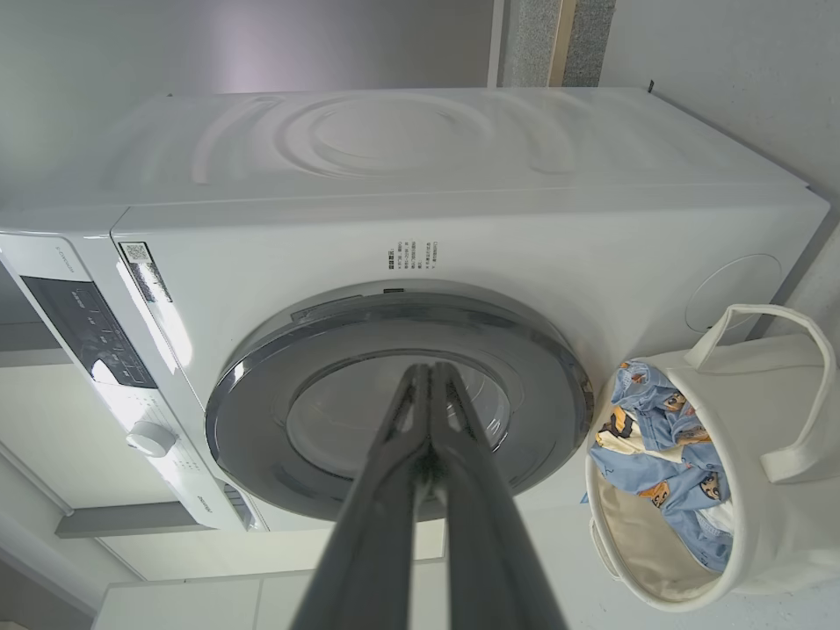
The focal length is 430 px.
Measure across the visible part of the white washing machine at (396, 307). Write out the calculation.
Physical span ≈ 82.2 cm
Endpoints: (42, 317), (770, 298)
Apparent span = √((770 − 42)² + (317 − 298)²) = 728 px
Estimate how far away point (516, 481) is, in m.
0.635
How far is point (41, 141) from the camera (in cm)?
111.5
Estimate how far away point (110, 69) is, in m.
1.051
